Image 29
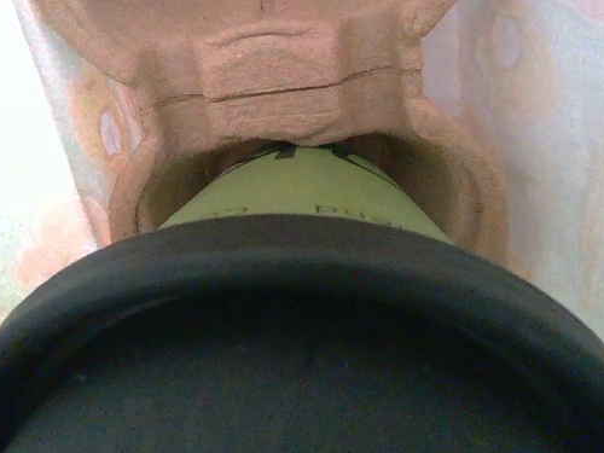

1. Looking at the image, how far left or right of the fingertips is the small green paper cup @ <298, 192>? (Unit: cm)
0.3 centimetres right
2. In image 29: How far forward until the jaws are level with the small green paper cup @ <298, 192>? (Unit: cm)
Around 1.3 centimetres
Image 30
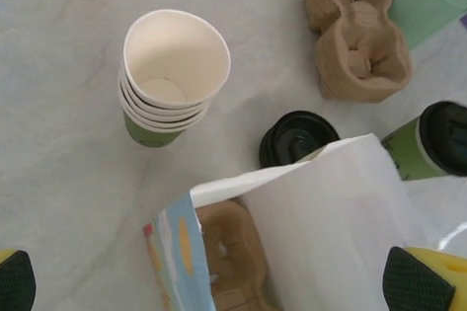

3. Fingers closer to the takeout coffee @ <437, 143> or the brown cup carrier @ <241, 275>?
The brown cup carrier
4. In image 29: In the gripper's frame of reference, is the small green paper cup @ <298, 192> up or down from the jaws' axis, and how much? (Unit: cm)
2.9 centimetres up
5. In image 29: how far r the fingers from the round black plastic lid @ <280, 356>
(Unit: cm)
Around 3.9 centimetres
